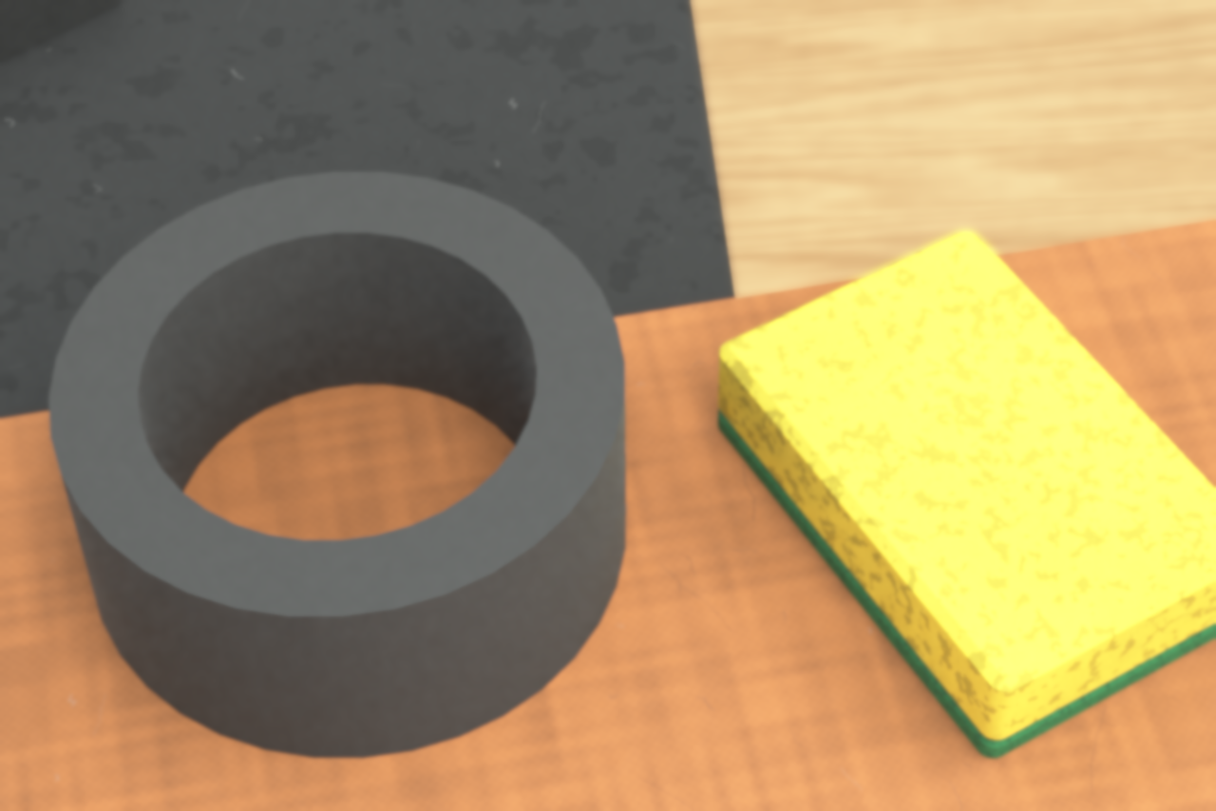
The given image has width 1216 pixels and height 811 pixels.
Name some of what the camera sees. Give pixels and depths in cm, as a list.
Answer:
- sponge (978,489): 52.6 cm

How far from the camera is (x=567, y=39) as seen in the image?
0.65 meters

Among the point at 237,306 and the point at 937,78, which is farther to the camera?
the point at 937,78

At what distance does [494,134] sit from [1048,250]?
130 mm

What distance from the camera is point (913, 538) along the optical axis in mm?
519

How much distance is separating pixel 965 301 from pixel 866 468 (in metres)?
0.05

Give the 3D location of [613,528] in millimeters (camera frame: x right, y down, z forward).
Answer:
(1, 24, 527)

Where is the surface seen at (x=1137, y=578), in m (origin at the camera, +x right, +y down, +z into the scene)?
(0.100, 0.033, 0.512)

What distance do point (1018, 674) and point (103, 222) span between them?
23.9cm

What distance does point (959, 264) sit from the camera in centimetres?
56.3

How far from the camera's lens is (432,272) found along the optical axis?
21.46 inches

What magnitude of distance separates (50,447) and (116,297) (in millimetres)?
52

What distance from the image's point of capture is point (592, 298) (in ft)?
1.74

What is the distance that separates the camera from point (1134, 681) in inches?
20.76

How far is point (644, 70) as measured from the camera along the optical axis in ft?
2.10

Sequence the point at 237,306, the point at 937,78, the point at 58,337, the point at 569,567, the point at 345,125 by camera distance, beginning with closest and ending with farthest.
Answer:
the point at 569,567
the point at 237,306
the point at 58,337
the point at 345,125
the point at 937,78

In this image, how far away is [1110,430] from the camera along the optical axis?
1.755ft

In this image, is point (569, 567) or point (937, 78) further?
point (937, 78)
